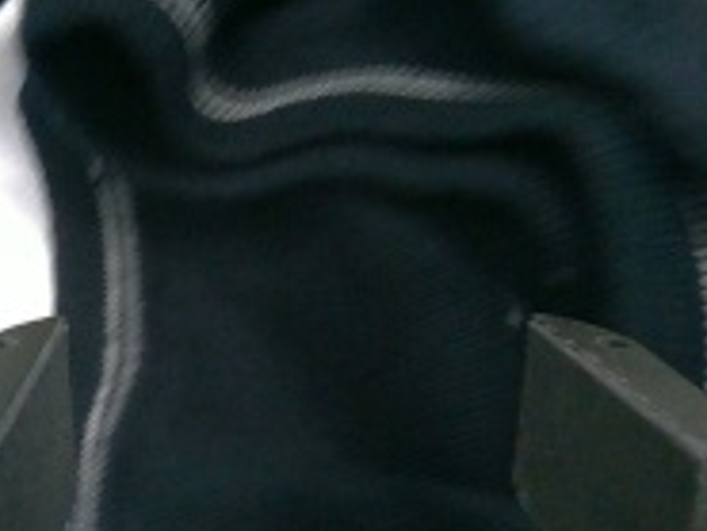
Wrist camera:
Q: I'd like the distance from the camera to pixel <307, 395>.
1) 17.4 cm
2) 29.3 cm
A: 1) 17.4 cm
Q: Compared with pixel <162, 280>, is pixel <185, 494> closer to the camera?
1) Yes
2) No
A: 1) Yes
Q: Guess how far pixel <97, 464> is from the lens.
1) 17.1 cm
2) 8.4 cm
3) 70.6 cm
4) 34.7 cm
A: 1) 17.1 cm
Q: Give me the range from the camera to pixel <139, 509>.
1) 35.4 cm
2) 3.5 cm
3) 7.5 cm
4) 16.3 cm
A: 4) 16.3 cm
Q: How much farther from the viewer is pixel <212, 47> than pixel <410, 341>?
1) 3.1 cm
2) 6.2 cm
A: 1) 3.1 cm
